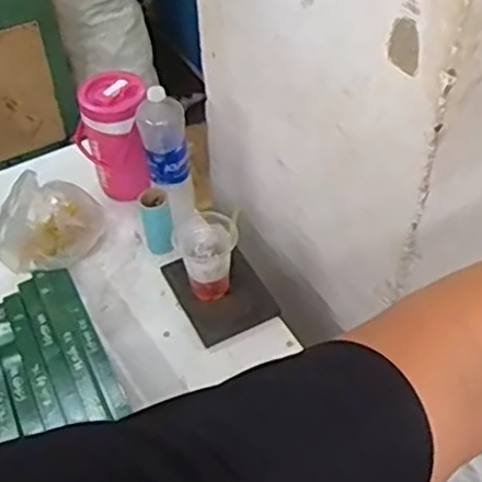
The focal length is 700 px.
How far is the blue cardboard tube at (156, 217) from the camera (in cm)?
135.9
